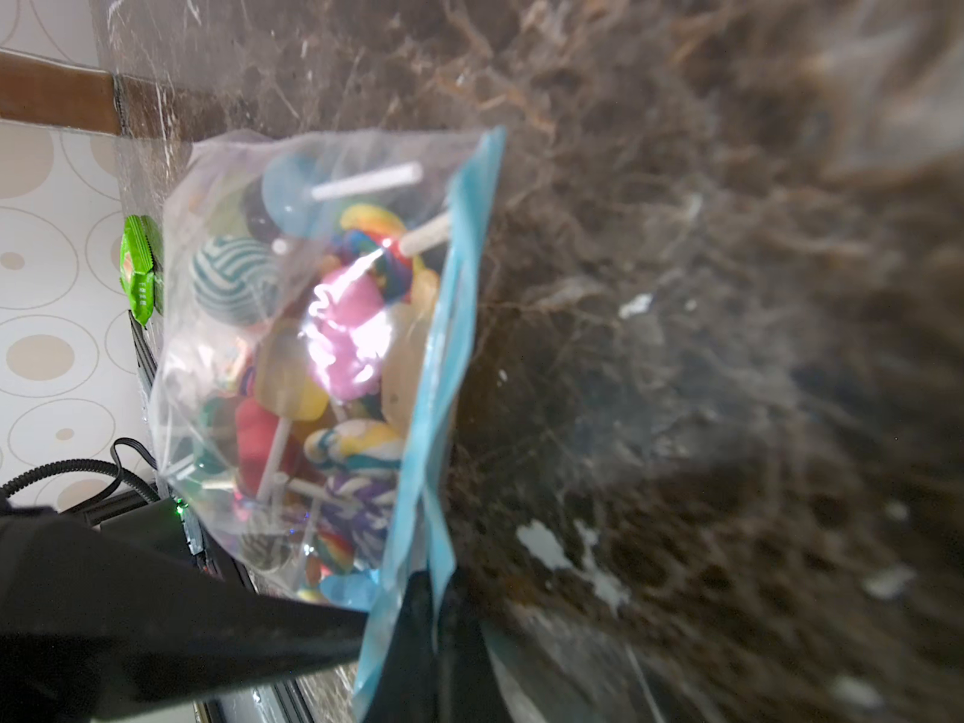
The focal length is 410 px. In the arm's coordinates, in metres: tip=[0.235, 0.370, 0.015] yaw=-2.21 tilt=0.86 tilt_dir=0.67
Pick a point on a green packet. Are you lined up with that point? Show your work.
Green packet: pixel (141, 269)
Spot straight below the gripper: (451, 580)
Gap right in the image ≈ -0.340 m
Gap up in the image ≈ 0.054 m
Image right, in the arm's axes = (cos(yaw), sin(yaw)) = (cos(-2.21), sin(-2.21)) = (-0.597, -0.803)
Image up, in the arm's axes = (-sin(yaw), cos(yaw)) = (0.803, -0.597)
Move = gap right × image right + gap up × image up = -0.340 × (-0.597, -0.803) + 0.054 × (0.803, -0.597) = (0.246, 0.241) m
Target = tip + move = (0.235, 0.370) + (0.246, 0.241) = (0.481, 0.611) m
Distance to move = √(0.246² + 0.241²) = 0.344 m
Lined up (within 0.02 m)? 0.344 ≥ 0.02, so no
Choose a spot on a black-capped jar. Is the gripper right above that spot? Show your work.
Black-capped jar: pixel (15, 88)
Spot straight below the gripper: (451, 580)
Gap right in the image ≈ -0.353 m
Gap up in the image ≈ 0.165 m
Image right, in the arm's axes = (cos(yaw), sin(yaw)) = (cos(-2.21), sin(-2.21)) = (-0.597, -0.803)
Image up, in the arm's axes = (-sin(yaw), cos(yaw)) = (0.803, -0.597)
Move = gap right × image right + gap up × image up = -0.353 × (-0.597, -0.803) + 0.165 × (0.803, -0.597) = (0.343, 0.185) m
Target = tip + move = (0.235, 0.370) + (0.343, 0.185) = (0.578, 0.555) m
Distance to move = √(0.343² + 0.185²) = 0.390 m
Lined up (within 0.02 m)? 0.390 ≥ 0.02, so no
